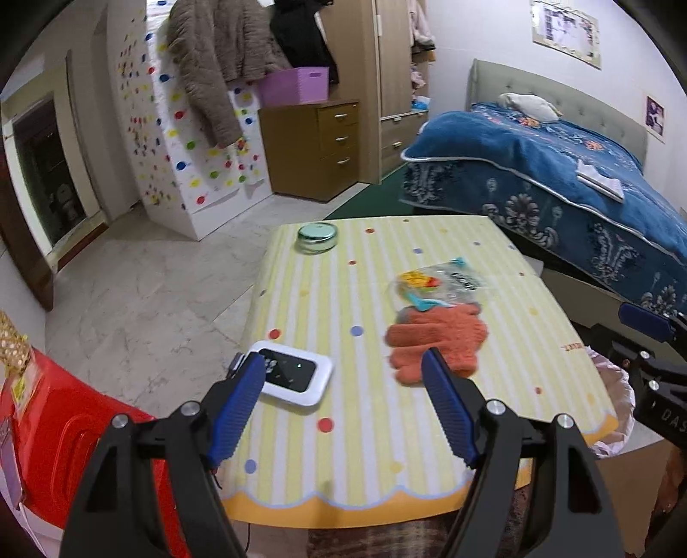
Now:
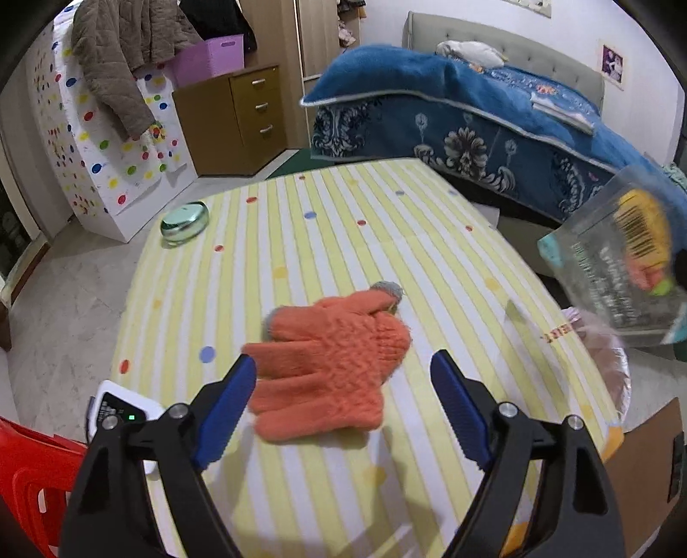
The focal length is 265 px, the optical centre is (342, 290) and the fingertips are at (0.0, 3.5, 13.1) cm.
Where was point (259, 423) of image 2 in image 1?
[400, 373]
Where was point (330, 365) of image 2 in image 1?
[451, 337]
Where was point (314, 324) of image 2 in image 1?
[441, 315]
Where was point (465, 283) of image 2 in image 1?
[517, 308]
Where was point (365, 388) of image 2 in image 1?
[471, 349]
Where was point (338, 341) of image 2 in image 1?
[456, 325]
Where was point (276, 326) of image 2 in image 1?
[414, 315]
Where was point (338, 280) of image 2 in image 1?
[442, 295]
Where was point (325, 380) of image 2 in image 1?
[448, 344]
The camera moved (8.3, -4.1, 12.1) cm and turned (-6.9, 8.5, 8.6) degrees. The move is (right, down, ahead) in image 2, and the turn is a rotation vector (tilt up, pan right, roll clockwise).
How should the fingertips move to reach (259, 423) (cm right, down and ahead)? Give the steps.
Same point in image 1: (400, 373)
Lens distortion: too large to triangulate
Depth by eye: about 14.8 cm
Right of the camera: about -5.3 cm
Down from the camera: about 8.5 cm
From the fingertips = (right, down, depth) - fingertips = (-5.3, 8.5, 14.8) - (0.0, 3.5, 13.1) = (-5.3, 5.0, 1.7) cm
Between the fingers? no
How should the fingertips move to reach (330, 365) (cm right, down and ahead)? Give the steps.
Same point in image 1: (451, 337)
Lens distortion: too large to triangulate
Depth by eye: about 14.7 cm
Right of the camera = (x - centre x) * depth / focal length = (330 - 342) * 14.7 / 265 = -0.7 cm
Down from the camera = (y - centre y) * depth / focal length = (365 - 290) * 14.7 / 265 = 4.2 cm
From the fingertips = (right, down, depth) - fingertips = (-0.7, 4.2, 14.7) - (0.0, 3.5, 13.1) = (-0.7, 0.7, 1.6) cm
Between the fingers? maybe
